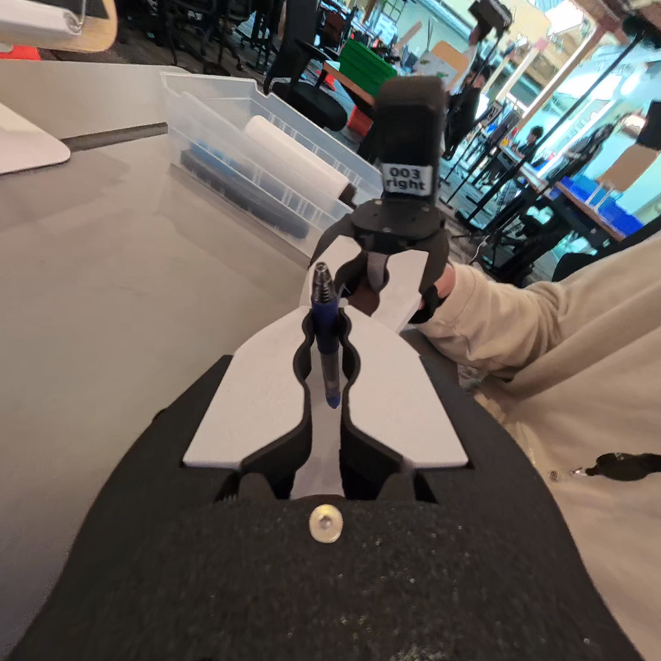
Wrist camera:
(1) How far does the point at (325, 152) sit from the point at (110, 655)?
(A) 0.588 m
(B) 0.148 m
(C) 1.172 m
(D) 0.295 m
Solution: (A) 0.588 m
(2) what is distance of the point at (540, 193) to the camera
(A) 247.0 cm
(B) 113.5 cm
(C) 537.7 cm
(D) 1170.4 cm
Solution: (A) 247.0 cm
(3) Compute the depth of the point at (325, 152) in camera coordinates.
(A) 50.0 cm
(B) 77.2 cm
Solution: (A) 50.0 cm
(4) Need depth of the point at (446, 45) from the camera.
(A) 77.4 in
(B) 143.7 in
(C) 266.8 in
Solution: (A) 77.4 in
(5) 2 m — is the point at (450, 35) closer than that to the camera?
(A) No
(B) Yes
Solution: (A) No
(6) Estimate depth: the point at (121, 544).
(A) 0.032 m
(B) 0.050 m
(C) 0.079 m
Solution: (B) 0.050 m
